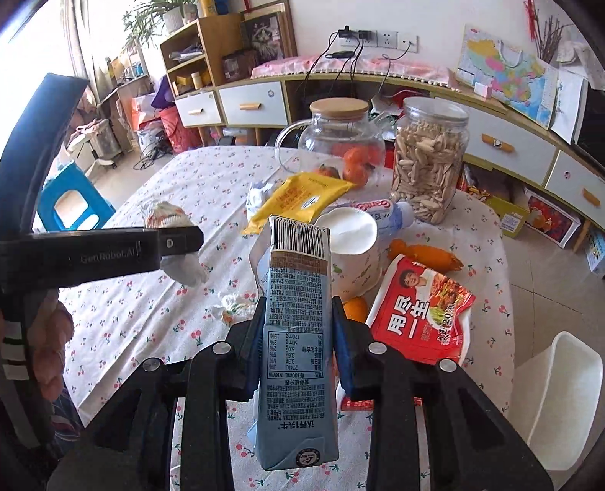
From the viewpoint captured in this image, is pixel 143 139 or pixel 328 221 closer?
pixel 328 221

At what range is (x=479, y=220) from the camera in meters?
0.282

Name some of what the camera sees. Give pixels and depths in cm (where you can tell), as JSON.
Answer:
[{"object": "small crumpled wrapper", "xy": [234, 306], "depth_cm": 21.7}, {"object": "plastic bottle", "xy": [381, 213], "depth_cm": 23.7}, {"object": "blue stool", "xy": [71, 199]}, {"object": "blue milk carton", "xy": [297, 341], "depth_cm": 8.9}, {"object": "white bin", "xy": [561, 394]}, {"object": "red noodle packet", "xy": [420, 306], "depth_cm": 17.6}]

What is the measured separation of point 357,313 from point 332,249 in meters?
0.067

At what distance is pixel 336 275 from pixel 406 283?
63mm

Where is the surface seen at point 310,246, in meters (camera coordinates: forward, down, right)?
(0.109, 0.000, 0.004)

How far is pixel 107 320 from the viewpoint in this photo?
9.39 inches

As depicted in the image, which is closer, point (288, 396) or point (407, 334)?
point (288, 396)

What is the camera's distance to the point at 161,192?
0.437 m

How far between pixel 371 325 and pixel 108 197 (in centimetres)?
196.7

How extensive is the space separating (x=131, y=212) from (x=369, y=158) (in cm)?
48.6

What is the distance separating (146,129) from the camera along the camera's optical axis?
1449 millimetres

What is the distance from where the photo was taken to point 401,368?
6.5 centimetres

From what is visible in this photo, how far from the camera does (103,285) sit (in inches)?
11.22

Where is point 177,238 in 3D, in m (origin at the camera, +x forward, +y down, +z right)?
(0.134, -0.004, -0.079)

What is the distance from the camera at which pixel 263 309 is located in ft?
0.314

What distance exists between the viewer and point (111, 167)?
1.763m

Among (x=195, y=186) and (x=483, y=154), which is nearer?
(x=195, y=186)
